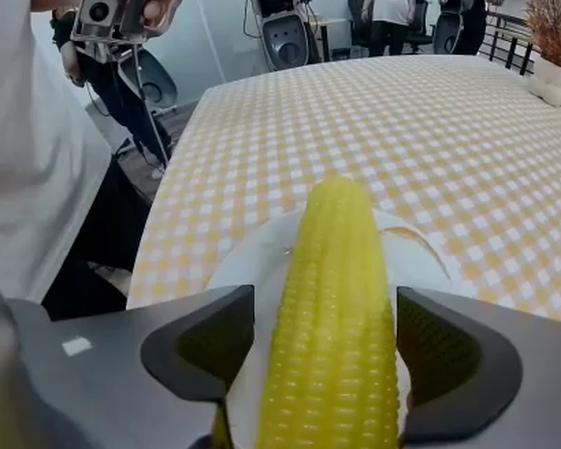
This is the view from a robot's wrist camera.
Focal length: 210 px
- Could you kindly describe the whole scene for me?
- In the foreground, dark gripper jaws hold a corn cob over a plate on a table covered with a checked cloth. A person in a white top stands at the left, and other people and some equipment are visible in the background. Part of a potted plant can be seen at the right edge.
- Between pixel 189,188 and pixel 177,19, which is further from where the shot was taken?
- Pixel 177,19.
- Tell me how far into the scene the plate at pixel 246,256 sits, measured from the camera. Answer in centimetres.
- 14.8 cm.
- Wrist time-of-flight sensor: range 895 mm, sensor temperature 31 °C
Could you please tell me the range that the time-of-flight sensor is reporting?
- 895 mm.
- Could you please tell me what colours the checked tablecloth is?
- Yellow and white.
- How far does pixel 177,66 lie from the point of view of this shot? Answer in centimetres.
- 210.3 cm.
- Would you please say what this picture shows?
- A gripper is holding a yellow corn cob above a white plate on a table with a checked cloth.
